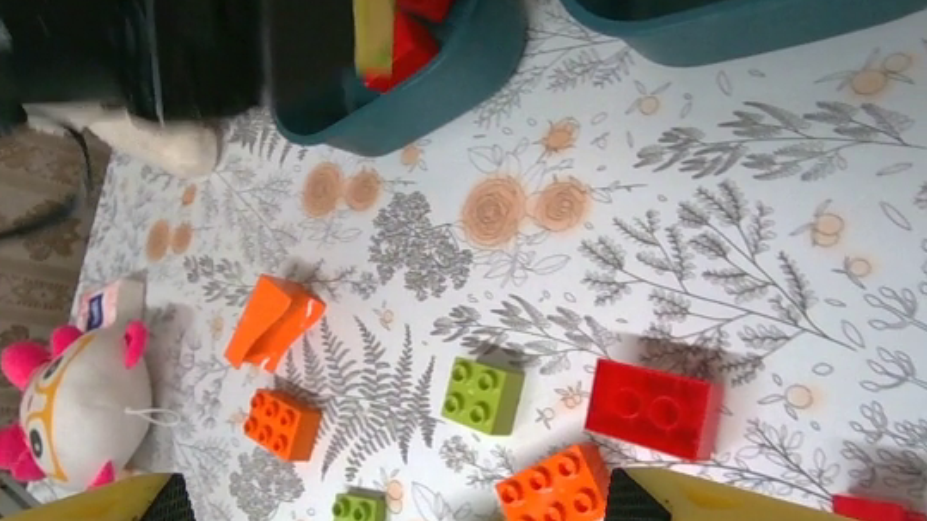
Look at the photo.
Suppose the green brick near (x=484, y=392) gets carried past the smooth curved orange lego near (x=281, y=310) to its far side. Would it go left or right across the image?
left
After applying np.flipud to the image, which would appear higher, the bumpy orange lego near (x=556, y=496) or the smooth curved orange lego near (x=281, y=310)?
the bumpy orange lego
If the arm carries something sideways from the smooth curved orange lego near (x=281, y=310) to the bumpy orange lego near (x=556, y=496), which direction does it move across the picture, right or left?
right
Would the bumpy orange lego near (x=556, y=496) need a longer hook than the smooth curved orange lego near (x=281, y=310) to pull it in to the camera?
no
Should the photographer's focus distance for the smooth curved orange lego near (x=281, y=310) be set farther or nearer compared with that for the bumpy orange lego near (x=556, y=496)?
farther
To drag a selection box from the center of the green brick near (x=484, y=392) to the center of the bumpy orange lego near (x=556, y=496) in top-origin pixel coordinates, would the y displacement be negative or positive?
positive
